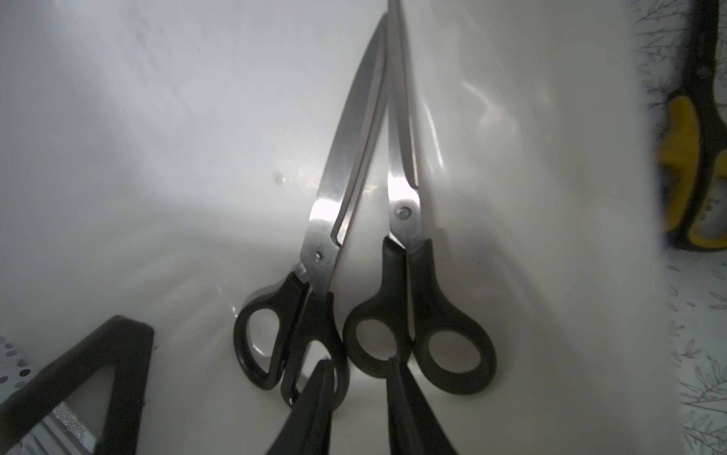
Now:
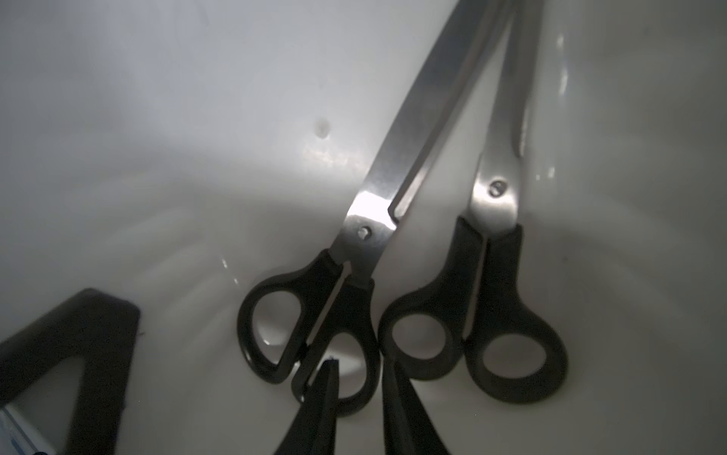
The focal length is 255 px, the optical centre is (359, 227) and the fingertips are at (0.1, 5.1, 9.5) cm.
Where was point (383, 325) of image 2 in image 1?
[346, 332]
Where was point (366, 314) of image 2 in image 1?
[330, 323]
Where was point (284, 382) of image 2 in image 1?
[275, 387]
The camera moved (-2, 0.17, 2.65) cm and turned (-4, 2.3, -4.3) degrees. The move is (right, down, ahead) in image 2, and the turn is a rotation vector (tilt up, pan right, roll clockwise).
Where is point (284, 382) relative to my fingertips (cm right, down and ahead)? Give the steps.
Match in image 1: (275, 387)
Lens distortion: small, but non-square pixels can throw off triangulation
Estimated depth ≈ 12.4 cm
Right of the camera ≈ -3.7 cm
Down from the camera ≈ 7.0 cm
From the fingertips = (right, down, depth) − fingertips = (-3.7, 7.0, 12.4) − (0.1, 5.1, 9.5) = (-3.8, 1.9, 2.9) cm
Would the fingertips close on that exact spot? no
